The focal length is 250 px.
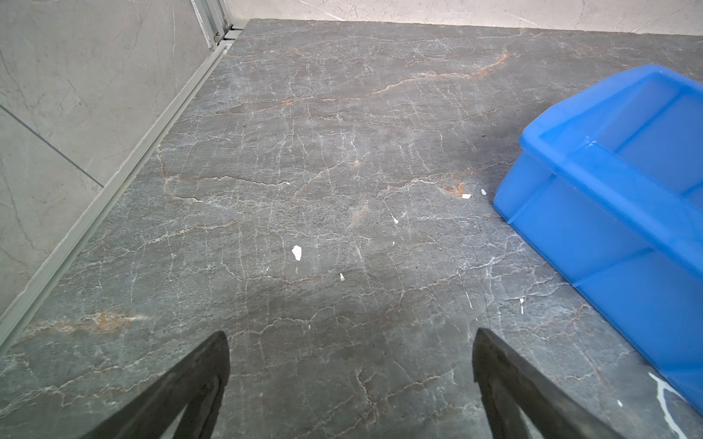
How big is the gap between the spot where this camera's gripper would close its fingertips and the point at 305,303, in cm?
6.0

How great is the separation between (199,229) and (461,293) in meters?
0.181

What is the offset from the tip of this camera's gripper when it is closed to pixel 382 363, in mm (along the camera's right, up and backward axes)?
(18, -26, -37)

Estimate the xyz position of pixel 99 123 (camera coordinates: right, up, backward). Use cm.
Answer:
(-25.3, 8.1, -24.7)

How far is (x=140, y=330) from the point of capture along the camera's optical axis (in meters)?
0.142

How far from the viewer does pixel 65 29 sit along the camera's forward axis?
8.54 inches

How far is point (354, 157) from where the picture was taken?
211 millimetres

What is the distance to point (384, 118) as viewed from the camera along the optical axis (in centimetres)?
23.7

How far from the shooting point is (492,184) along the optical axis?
190mm

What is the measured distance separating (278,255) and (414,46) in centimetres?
29.3

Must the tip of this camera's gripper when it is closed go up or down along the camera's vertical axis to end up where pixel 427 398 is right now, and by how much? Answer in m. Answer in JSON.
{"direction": "down", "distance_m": 0.037}

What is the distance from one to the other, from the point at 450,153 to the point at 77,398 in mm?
275

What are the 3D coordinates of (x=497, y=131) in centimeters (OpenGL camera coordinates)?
(13.2, 6.6, -22.2)

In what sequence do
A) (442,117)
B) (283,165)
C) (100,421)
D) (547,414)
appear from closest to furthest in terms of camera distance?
(547,414) → (100,421) → (283,165) → (442,117)

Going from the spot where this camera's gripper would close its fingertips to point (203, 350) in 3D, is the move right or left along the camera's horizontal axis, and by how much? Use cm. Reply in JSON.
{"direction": "left", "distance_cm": 4.8}

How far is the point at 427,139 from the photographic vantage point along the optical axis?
0.219 meters

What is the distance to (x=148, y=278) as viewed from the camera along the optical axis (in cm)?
15.9

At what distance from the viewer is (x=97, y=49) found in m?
0.243

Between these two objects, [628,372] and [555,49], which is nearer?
[628,372]

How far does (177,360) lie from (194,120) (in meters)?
0.202

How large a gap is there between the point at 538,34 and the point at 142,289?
487mm

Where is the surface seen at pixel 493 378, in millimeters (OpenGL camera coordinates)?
(48, -54, -83)

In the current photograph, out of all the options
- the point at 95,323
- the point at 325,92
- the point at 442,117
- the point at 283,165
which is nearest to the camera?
the point at 95,323

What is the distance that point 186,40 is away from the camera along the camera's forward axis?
34.7 cm

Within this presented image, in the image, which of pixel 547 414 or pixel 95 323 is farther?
pixel 95 323

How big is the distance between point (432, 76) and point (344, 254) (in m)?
0.219

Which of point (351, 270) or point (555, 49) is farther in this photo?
point (555, 49)
